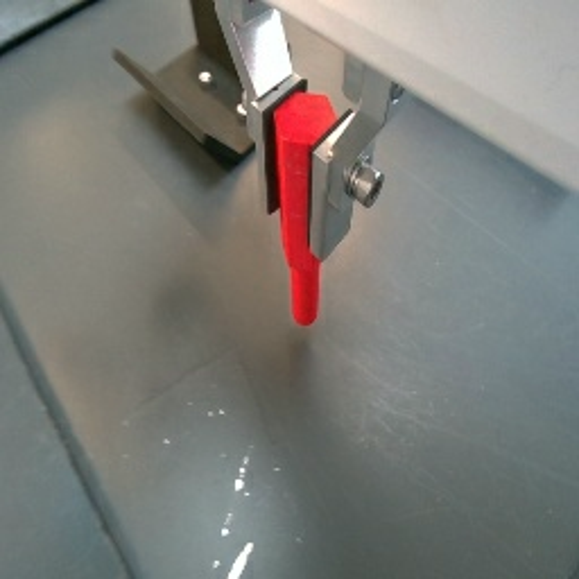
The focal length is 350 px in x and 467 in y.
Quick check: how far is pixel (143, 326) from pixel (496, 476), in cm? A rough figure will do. About 21 cm.
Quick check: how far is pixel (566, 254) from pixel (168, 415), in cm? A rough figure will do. About 26 cm.
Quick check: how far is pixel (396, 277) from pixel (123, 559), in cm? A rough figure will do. About 19 cm.
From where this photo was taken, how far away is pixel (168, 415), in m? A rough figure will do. About 0.20 m.
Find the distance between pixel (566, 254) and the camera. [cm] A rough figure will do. About 23 cm.
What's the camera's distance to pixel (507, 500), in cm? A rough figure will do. About 17 cm.
